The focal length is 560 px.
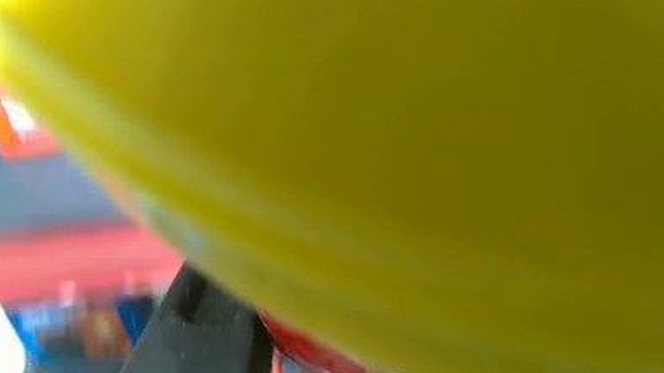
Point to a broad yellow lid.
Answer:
(454,127)

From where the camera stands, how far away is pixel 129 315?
612 millimetres

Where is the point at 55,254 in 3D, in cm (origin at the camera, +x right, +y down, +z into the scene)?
(-14.4, 3.5, 29.8)

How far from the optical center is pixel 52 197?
1.048ft

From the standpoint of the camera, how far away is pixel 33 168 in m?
0.337

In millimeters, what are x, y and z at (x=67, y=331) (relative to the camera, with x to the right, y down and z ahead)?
(-286, 157, 616)

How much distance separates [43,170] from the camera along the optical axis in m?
0.335

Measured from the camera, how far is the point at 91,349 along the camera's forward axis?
0.637 m

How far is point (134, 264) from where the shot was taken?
30.5cm

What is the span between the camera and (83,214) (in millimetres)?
310

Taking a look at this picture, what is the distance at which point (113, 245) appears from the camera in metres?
0.300
